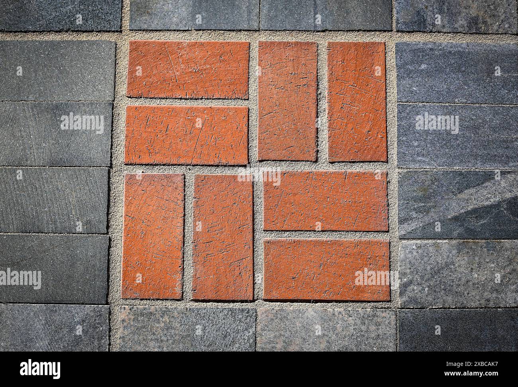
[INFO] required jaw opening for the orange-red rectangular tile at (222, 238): 9.4 cm
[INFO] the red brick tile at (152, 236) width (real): 9.4 cm
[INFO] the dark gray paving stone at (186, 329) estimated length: 21.4 cm
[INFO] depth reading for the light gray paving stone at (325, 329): 76.7 cm
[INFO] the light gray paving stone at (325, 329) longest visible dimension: 21.7 cm
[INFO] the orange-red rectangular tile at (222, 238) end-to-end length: 19.7 cm
